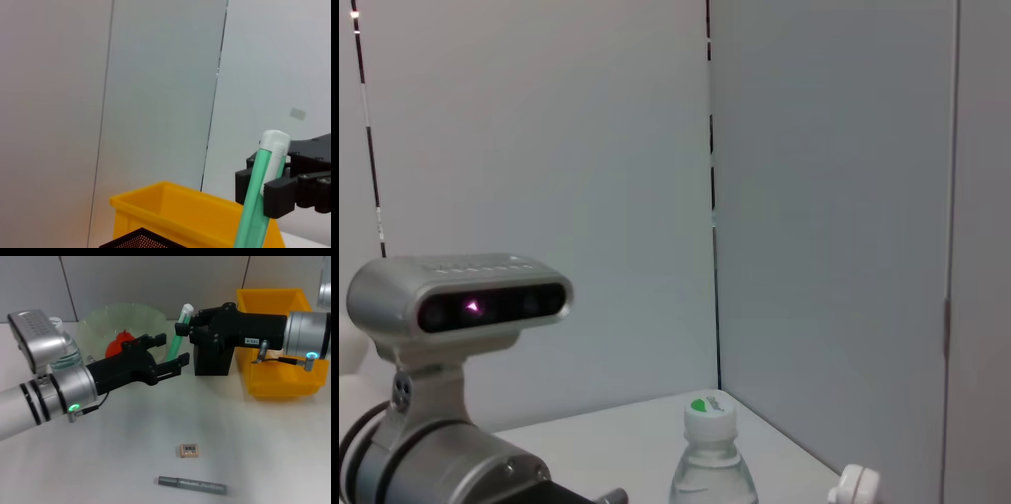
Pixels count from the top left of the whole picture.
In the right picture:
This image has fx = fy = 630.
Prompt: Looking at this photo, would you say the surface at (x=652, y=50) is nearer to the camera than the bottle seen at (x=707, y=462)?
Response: No.

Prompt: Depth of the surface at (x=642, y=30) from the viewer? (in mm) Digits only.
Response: 780

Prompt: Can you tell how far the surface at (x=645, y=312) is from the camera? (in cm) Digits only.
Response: 84.2

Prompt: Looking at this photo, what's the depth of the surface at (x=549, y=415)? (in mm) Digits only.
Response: 820

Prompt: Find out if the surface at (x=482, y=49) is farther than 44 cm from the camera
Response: Yes.

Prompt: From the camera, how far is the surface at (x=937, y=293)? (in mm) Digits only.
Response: 501

